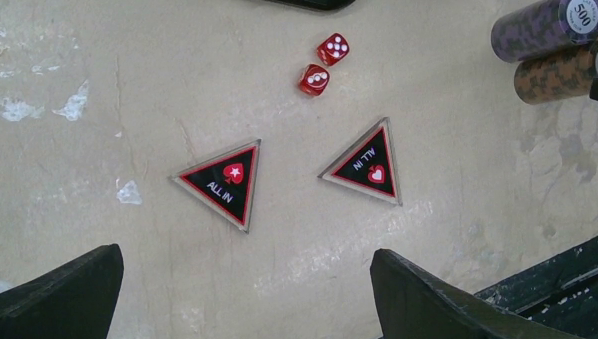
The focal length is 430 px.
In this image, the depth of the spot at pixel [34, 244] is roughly eleven inches.
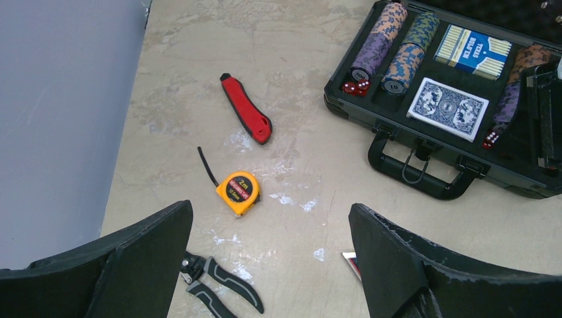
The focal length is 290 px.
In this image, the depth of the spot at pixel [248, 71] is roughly twenty inches.
